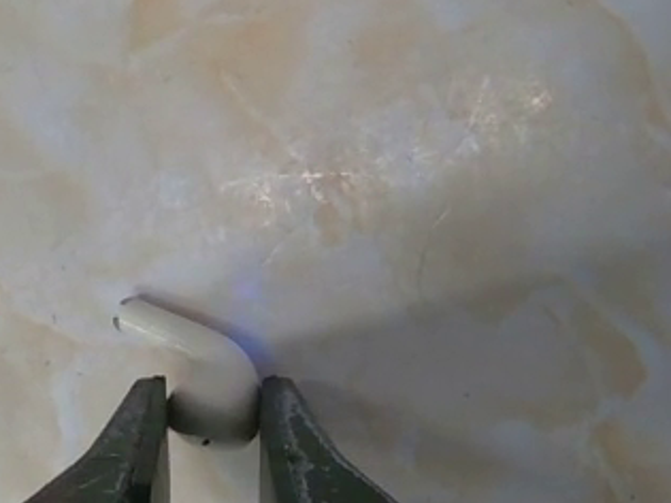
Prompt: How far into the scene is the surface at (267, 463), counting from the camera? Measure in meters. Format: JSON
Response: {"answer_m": 0.120}

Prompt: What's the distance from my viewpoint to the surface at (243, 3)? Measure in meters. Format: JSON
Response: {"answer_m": 0.142}

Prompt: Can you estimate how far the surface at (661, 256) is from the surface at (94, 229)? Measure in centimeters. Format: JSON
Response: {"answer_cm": 9.0}

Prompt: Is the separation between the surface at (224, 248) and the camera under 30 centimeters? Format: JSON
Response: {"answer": true}

